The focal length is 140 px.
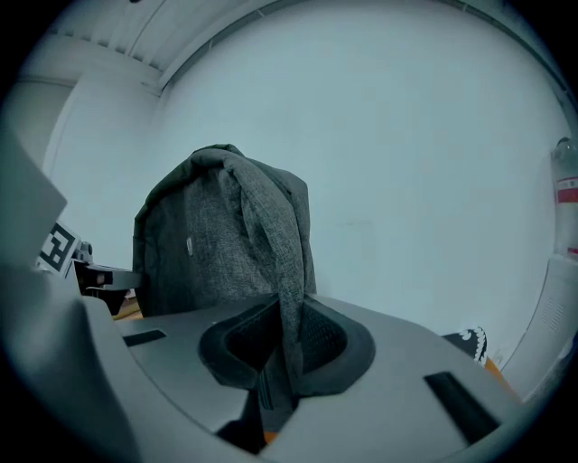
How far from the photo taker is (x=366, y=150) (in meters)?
0.316

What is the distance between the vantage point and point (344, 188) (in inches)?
13.64

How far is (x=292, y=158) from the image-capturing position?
0.395 metres

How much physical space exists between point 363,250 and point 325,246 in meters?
0.103

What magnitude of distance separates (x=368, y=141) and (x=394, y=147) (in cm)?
7.5

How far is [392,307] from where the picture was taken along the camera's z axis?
305 mm

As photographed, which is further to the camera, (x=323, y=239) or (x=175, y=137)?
(x=175, y=137)

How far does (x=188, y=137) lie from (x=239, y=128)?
42.7 cm

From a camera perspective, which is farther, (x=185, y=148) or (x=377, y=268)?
(x=185, y=148)

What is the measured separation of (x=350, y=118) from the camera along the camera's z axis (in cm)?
31.9

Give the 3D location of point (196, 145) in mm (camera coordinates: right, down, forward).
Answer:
(-482, -431, 564)

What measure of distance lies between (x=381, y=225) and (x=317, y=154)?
266 mm

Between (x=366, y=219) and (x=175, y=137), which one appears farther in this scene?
(x=175, y=137)

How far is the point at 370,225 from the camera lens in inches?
12.83

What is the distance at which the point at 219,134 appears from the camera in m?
0.501

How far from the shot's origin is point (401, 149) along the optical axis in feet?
0.915

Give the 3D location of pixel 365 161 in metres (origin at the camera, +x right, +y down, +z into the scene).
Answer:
(0.204, -0.181, 0.320)
